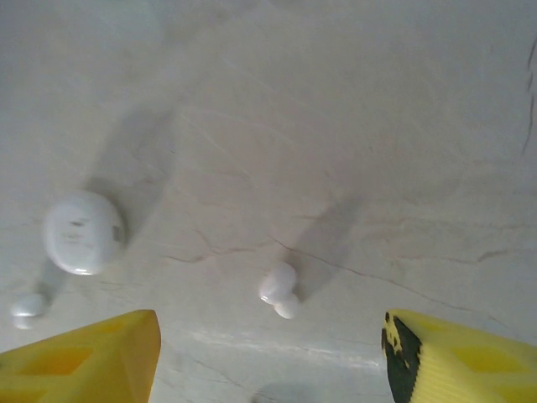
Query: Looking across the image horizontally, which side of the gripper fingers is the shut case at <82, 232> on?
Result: left
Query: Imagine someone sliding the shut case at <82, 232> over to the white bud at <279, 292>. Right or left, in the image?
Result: right
